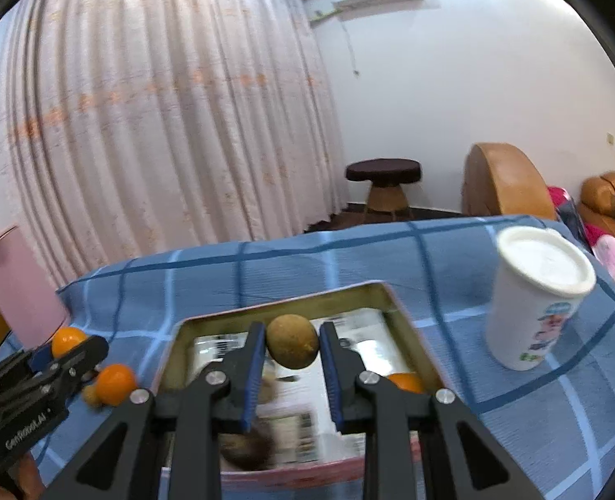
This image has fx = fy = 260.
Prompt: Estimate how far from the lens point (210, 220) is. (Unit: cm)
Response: Approximately 134.5 cm.

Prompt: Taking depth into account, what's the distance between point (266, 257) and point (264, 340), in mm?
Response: Approximately 189 mm.

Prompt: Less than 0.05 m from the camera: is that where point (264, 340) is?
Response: No.

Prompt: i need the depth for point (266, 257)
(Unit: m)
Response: Approximately 0.293 m.

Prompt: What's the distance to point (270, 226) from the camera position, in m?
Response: Approximately 1.735 m.

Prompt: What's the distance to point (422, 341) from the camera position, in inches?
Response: Approximately 6.0 in.

